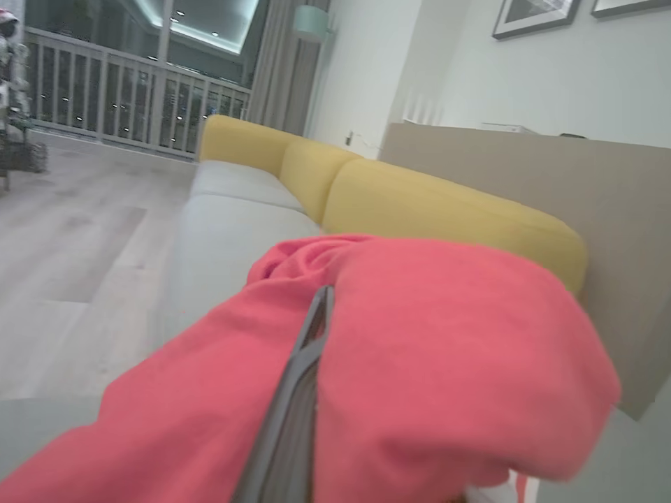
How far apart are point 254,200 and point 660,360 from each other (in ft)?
4.97

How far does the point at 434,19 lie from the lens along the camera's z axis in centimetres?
181.9

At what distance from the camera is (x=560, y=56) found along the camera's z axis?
1.30 metres

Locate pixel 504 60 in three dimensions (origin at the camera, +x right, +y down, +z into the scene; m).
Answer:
(0.774, -0.877, 1.559)

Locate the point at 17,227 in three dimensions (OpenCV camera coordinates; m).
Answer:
(-1.435, -0.110, 1.517)

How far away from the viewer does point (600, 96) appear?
1132mm

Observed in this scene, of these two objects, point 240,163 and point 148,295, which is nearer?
point 148,295

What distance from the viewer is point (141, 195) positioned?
97.00 inches

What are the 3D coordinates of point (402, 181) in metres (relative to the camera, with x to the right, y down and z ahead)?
(0.229, -0.240, 1.174)

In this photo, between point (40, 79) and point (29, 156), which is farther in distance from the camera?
point (40, 79)

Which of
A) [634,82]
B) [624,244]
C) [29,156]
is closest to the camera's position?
[624,244]

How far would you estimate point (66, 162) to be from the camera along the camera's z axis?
2.78 m

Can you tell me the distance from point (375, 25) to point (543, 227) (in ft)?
7.04

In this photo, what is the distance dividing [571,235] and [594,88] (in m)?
0.73

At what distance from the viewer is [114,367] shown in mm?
894

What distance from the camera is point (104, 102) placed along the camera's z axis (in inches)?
130.33

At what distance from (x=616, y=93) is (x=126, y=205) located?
2.53m

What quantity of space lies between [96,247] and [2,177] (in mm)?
1153

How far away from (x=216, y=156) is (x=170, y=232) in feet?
3.38

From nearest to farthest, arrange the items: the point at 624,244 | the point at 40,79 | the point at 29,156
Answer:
1. the point at 624,244
2. the point at 29,156
3. the point at 40,79

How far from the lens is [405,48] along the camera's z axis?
6.123 ft

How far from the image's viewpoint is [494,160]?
46.51 inches

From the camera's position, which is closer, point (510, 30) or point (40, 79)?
point (510, 30)
